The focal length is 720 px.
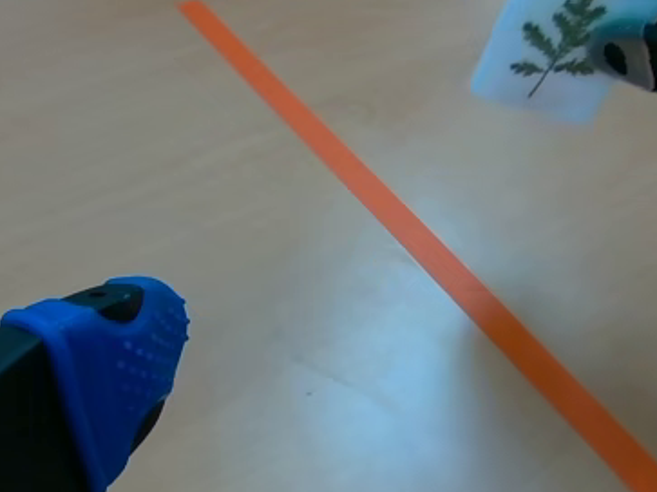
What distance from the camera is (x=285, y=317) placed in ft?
1.228

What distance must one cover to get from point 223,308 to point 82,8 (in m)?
0.319

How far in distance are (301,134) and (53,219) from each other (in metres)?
0.156

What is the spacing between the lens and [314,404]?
33.9 centimetres

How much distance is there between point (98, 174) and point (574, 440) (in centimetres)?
31.6

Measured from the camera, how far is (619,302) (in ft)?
1.202

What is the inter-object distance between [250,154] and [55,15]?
226mm

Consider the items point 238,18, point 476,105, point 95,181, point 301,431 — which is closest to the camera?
point 301,431

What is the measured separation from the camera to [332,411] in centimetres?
33.6

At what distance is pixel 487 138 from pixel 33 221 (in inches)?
10.96

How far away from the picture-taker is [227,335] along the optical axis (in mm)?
369

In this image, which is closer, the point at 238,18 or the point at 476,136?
the point at 476,136

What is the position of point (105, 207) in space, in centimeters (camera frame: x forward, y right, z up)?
(43.4, -12.8, 2.2)

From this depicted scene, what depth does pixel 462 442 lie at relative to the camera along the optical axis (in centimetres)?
32.1

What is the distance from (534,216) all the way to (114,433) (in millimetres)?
345

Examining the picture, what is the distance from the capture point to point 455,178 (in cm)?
43.5

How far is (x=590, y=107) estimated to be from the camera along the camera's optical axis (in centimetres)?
31.5

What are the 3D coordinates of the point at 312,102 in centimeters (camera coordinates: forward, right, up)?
(49.0, -1.0, 9.7)

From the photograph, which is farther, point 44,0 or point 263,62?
point 44,0

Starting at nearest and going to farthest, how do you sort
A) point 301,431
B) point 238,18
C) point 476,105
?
1. point 301,431
2. point 476,105
3. point 238,18

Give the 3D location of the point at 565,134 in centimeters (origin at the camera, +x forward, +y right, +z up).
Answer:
(45.7, 15.6, 7.3)

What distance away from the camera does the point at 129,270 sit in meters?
0.401
